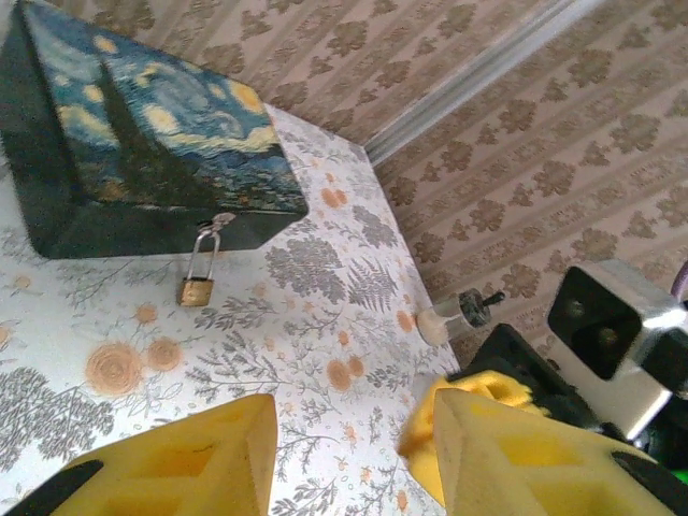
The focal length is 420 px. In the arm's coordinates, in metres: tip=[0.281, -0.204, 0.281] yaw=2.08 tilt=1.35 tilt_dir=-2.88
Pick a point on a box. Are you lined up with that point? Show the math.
Box: pixel (140, 140)
Spot straight below the gripper: below the image
Offset right in the image: about -0.058 m
Offset up in the image: about 0.257 m
Image right, in the arm's axes = (cos(yaw), sin(yaw)) = (cos(2.08), sin(2.08)) = (-0.487, 0.873)
Image up, in the arm's axes = (-sin(yaw), cos(yaw)) = (-0.873, -0.487)
Move = offset right * image right + offset up * image up = -0.058 * (-0.487, 0.873) + 0.257 * (-0.873, -0.487) = (-0.196, -0.176) m
Target = tip + move = (0.281, -0.204) + (-0.196, -0.176) = (0.085, -0.380) m
Distance to move = sqrt((-0.196)^2 + (-0.176)^2) = 0.263 m
Lined up (within 0.02 m)? 0.263 >= 0.02, so no
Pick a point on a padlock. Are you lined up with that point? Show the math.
Padlock: pixel (197, 282)
Spot straight below the gripper: below the image
Offset right in the image: about 0.047 m
Offset up in the image: about 0.214 m
Image right, in the arm's axes = (cos(yaw), sin(yaw)) = (cos(2.08), sin(2.08)) = (-0.487, 0.873)
Image up, in the arm's axes = (-sin(yaw), cos(yaw)) = (-0.873, -0.487)
Move = offset right * image right + offset up * image up = 0.047 * (-0.487, 0.873) + 0.214 * (-0.873, -0.487) = (-0.210, -0.063) m
Target = tip + move = (0.281, -0.204) + (-0.210, -0.063) = (0.071, -0.267) m
Distance to move = sqrt((-0.210)^2 + (-0.063)^2) = 0.219 m
Lined up (within 0.02 m)? 0.219 >= 0.02, so no
